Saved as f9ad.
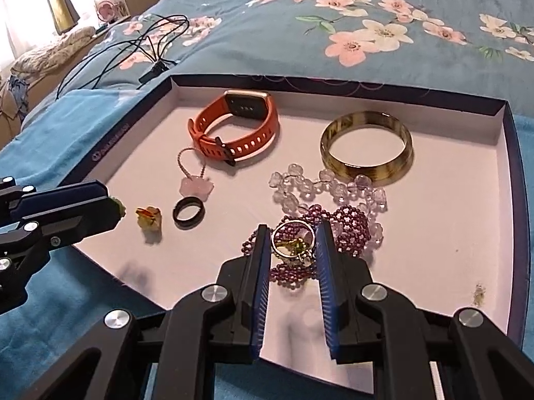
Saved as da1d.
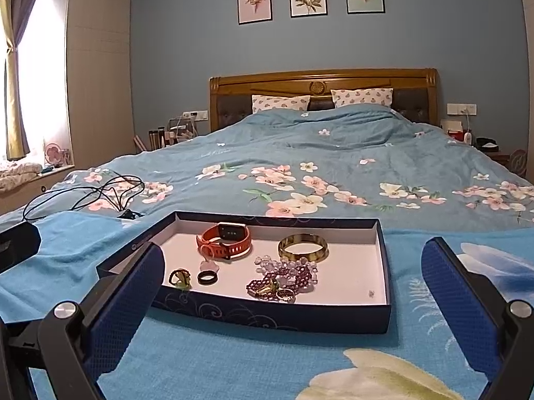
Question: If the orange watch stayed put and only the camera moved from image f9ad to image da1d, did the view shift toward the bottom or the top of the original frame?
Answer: the top

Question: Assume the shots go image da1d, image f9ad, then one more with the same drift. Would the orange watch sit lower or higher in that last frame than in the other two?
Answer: higher

